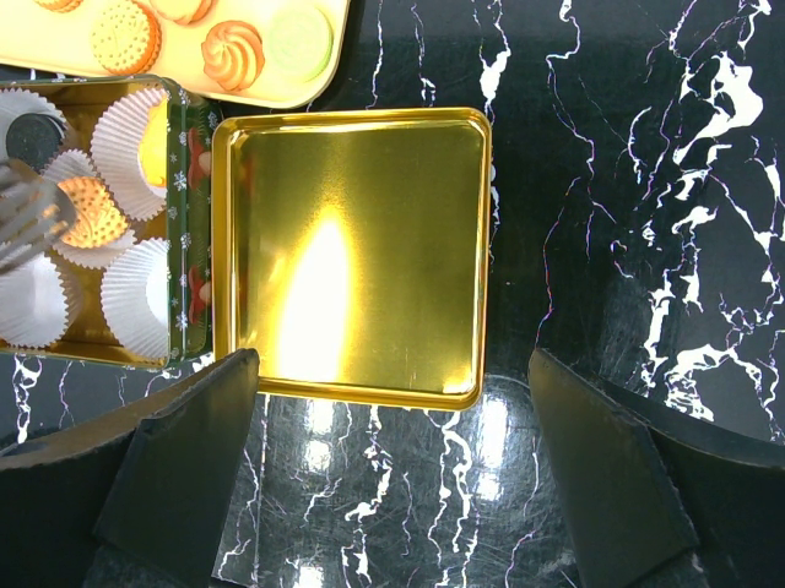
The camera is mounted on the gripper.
Is the orange cookie at column 102, row 223 to your left, gripper-wise? Yes
How far forward of the tool tip is the orange cookie at column 102, row 223, along the tool axis? About 6.3in
Going 22in along the direction the fingers point: short of the beige tray at column 44, row 39 still? No
